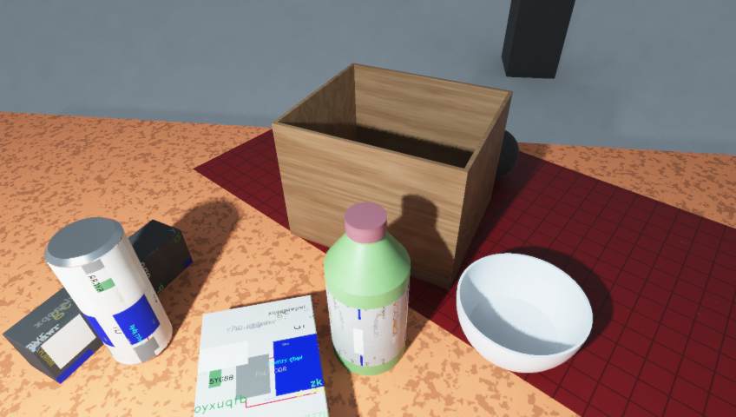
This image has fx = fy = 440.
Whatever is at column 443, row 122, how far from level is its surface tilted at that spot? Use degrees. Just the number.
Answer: 90
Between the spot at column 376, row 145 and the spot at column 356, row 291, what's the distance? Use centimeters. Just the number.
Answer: 31.9
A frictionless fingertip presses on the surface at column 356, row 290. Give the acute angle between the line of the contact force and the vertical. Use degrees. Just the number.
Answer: 58
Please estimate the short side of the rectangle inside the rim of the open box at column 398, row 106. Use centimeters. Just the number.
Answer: 16.0
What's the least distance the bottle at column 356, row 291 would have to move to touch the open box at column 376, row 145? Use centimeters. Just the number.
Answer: 5.8
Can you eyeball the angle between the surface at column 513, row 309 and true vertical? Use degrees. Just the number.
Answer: 90
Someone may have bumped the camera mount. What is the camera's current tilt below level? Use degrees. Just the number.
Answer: 40
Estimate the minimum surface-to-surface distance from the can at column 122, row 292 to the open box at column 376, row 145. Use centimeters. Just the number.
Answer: 16.0
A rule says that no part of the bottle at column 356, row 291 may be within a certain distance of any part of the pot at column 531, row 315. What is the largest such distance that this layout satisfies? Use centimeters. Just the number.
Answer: 4.5
